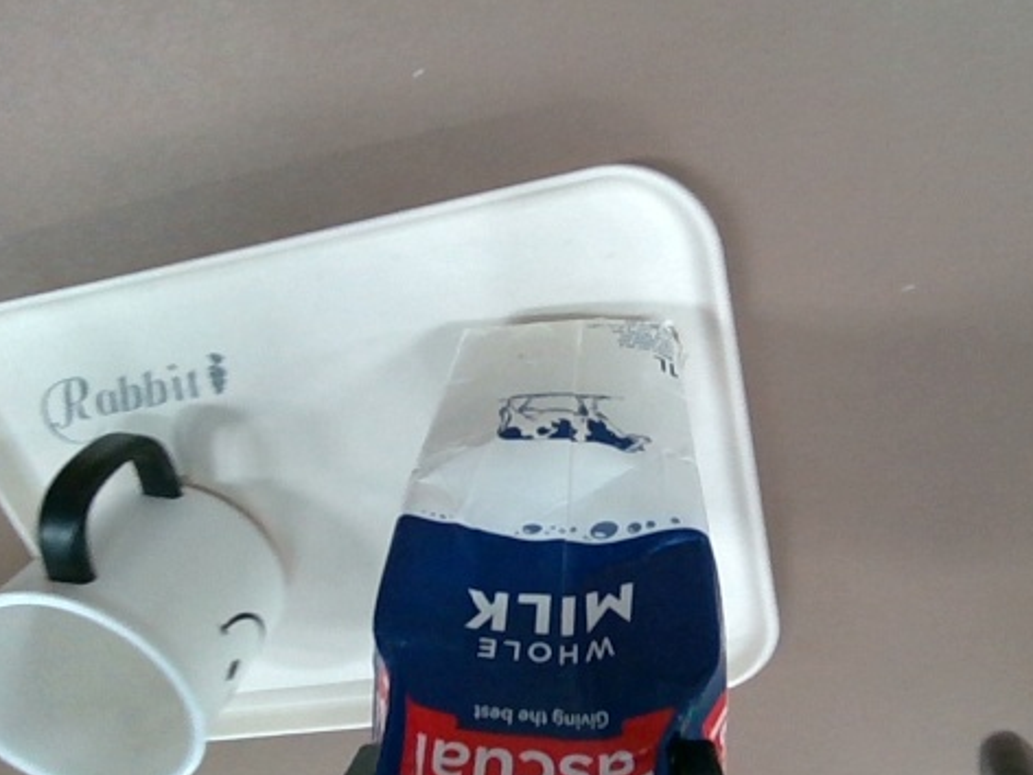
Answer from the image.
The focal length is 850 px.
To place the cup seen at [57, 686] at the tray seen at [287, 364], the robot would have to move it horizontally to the right in the image.
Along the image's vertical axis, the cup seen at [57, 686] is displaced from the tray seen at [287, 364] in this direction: down.
